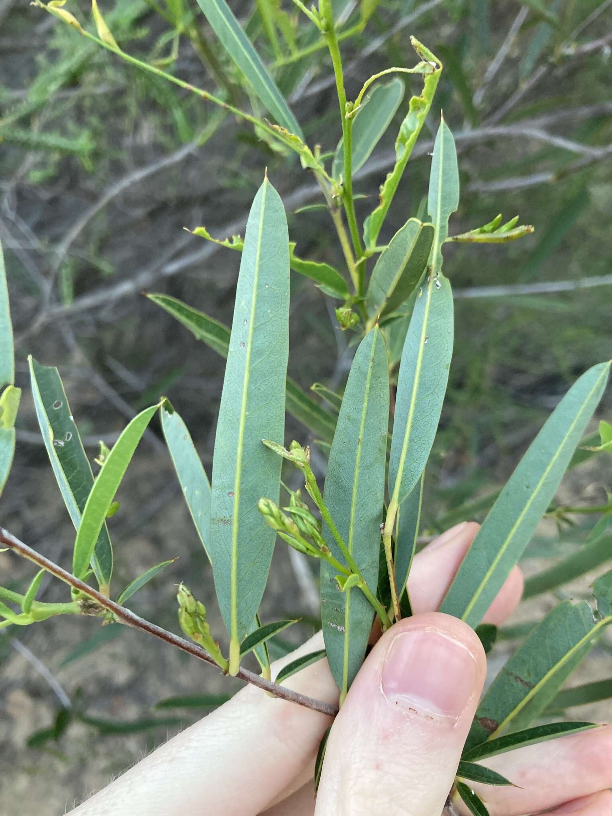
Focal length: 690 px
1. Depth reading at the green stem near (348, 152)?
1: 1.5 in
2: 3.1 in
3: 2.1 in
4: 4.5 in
4
